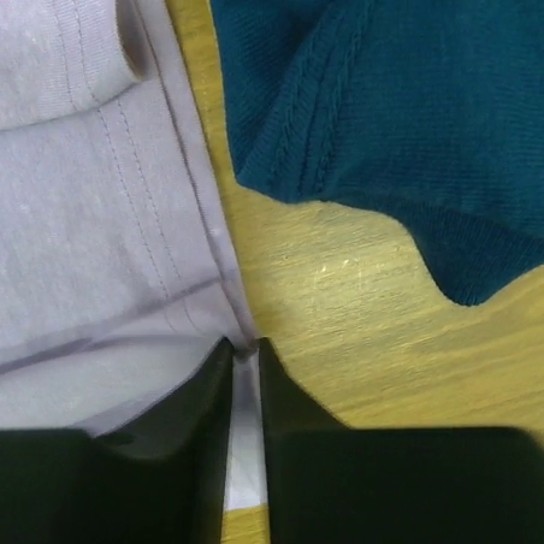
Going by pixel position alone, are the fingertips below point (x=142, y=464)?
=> No.
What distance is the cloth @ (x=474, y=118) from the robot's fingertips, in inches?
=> Straight-line range from the fingertips to the cloth @ (x=474, y=118): 4.1 inches.
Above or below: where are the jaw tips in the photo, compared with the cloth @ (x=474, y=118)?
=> In the photo, the jaw tips are below the cloth @ (x=474, y=118).
